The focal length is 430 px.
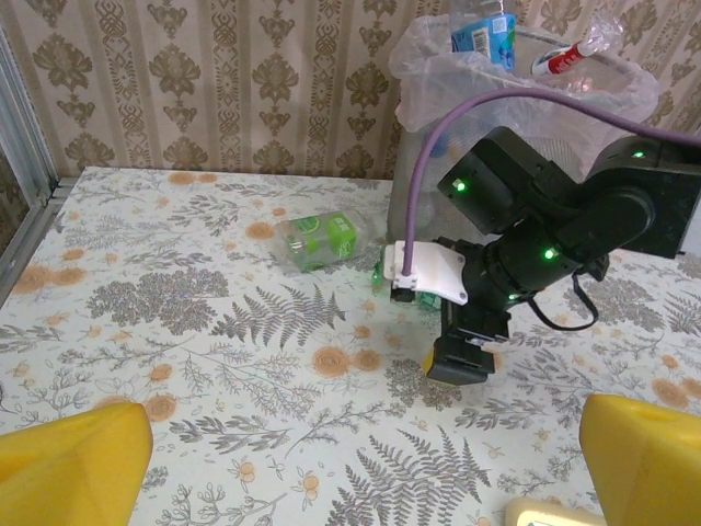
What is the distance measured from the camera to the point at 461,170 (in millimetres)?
331

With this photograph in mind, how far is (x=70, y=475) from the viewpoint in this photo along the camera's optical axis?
0.232ft

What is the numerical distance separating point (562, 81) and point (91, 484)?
0.634 metres

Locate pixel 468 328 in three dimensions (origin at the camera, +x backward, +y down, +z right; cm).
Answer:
(-38.1, 5.8, 10.2)

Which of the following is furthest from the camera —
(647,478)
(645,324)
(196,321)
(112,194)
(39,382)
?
(112,194)

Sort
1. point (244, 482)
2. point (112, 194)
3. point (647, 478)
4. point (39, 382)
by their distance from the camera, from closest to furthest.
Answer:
point (647, 478)
point (244, 482)
point (39, 382)
point (112, 194)

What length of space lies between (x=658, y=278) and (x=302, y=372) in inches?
23.21

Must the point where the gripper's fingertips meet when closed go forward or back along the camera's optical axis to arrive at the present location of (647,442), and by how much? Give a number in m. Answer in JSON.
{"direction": "back", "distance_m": 0.021}

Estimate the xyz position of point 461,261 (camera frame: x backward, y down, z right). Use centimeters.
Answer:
(-41.0, -0.2, 10.3)

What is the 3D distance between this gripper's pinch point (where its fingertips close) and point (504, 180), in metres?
0.272

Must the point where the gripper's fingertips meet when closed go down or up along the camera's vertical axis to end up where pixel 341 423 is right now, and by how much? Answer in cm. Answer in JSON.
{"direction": "down", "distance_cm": 12.3}

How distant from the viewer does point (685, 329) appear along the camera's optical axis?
0.594m

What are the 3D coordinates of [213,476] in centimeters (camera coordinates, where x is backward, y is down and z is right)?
(-36.7, 18.4, -12.2)

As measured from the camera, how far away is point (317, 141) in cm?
71.8

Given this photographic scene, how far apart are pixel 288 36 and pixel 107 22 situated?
23.4cm

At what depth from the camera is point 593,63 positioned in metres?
0.529

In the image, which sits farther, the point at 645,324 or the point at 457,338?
the point at 645,324

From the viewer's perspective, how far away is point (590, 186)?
28.2 centimetres

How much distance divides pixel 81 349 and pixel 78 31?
0.414 m

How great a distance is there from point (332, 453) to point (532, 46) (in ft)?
1.855

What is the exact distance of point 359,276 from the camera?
57.7cm

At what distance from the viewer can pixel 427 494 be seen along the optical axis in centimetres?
38.1

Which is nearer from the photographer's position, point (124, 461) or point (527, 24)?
point (124, 461)

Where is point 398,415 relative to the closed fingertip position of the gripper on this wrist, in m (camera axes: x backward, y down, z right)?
(-0.341, 0.121, 0.043)

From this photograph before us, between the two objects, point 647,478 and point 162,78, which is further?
point 162,78

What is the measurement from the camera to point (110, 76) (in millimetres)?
592

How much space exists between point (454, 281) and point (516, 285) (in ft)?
0.185
